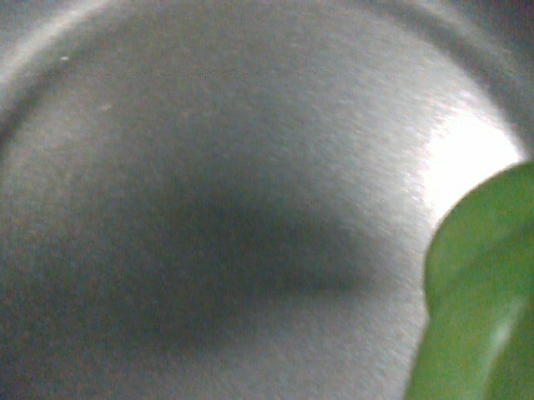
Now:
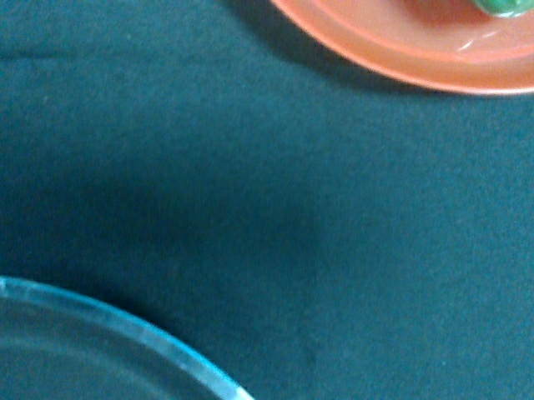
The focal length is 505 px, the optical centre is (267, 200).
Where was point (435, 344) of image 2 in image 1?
out of view
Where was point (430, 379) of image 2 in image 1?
out of view
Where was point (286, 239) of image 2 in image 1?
out of view
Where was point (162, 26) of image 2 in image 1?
out of view
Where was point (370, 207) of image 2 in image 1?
out of view
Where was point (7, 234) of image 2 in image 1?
out of view
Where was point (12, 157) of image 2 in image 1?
out of view
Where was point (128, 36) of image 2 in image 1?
out of view
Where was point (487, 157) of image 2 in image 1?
out of view
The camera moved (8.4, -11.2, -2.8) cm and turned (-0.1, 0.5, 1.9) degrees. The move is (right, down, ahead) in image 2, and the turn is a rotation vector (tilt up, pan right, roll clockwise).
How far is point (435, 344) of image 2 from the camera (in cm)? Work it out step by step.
Match in image 1: out of view, so can't triangulate
Depth ≈ 17.5 cm
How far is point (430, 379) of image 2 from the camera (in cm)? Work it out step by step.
Match in image 1: out of view, so can't triangulate
Depth ≈ 17.5 cm
